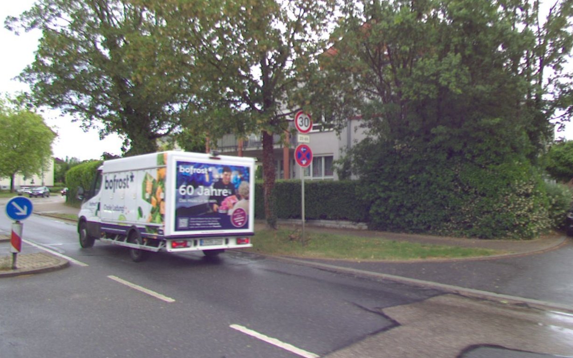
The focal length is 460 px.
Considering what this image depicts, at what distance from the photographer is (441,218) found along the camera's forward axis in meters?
13.4

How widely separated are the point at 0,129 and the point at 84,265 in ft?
270

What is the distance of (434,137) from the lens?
43.7 feet

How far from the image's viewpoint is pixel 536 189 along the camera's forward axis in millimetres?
12056

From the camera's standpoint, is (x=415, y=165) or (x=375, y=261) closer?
(x=375, y=261)

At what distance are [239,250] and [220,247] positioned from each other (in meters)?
0.43

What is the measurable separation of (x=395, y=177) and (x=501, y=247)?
3863 mm

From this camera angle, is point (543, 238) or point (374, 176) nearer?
point (543, 238)

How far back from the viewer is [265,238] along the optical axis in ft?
30.4

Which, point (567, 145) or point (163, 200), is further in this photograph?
point (567, 145)

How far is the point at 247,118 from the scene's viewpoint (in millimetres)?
14598

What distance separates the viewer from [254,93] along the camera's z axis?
513 inches

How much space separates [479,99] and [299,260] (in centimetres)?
622

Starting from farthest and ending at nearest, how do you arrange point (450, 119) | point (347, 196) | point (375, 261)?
point (347, 196) > point (450, 119) > point (375, 261)

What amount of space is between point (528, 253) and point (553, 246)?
159 cm

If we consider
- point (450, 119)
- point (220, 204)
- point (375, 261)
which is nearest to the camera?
point (220, 204)

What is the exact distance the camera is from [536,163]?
14.1 metres

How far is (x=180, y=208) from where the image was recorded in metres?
8.56

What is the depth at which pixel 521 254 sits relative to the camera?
10.6 m

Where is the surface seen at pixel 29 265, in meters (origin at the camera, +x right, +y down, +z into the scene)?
(-5.32, 1.76, 10.40)

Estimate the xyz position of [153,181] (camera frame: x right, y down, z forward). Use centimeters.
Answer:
(-256, 4, 943)

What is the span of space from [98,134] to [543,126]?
1910cm

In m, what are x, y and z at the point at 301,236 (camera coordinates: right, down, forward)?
(0.45, 1.57, 13.07)
